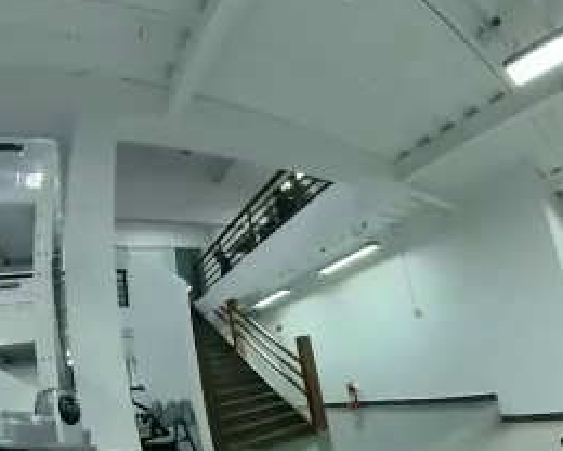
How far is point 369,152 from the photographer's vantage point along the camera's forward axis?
9.823 feet

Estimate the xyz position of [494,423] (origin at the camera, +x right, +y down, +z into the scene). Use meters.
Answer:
(2.368, 2.120, 2.684)

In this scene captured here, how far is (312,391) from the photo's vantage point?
378.7 centimetres

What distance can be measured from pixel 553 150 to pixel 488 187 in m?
0.856

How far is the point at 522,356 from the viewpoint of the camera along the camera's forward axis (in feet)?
9.052

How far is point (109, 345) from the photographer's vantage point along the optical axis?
4.192 feet

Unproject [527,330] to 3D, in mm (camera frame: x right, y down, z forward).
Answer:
(2645, 997, 2790)

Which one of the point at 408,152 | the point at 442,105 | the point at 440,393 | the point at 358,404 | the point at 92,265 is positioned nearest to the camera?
the point at 92,265

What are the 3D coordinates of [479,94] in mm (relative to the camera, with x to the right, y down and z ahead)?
(1442, -1102, 2301)

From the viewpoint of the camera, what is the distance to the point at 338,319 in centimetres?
523.4

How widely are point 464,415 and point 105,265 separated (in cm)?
357.6

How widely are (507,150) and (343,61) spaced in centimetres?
212.9

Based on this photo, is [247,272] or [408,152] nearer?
[408,152]

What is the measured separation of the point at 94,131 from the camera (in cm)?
172.0

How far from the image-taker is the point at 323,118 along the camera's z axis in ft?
8.366

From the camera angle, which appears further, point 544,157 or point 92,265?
point 544,157

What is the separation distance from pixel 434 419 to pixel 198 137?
3.547 meters

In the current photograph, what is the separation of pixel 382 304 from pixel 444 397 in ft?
5.384

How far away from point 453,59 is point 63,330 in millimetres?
2608

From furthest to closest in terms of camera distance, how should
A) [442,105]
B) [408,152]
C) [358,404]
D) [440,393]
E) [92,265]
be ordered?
[358,404] → [440,393] → [408,152] → [442,105] → [92,265]

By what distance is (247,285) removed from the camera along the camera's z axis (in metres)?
5.317

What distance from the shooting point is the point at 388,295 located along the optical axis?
14.718 ft

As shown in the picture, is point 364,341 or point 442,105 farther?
point 364,341
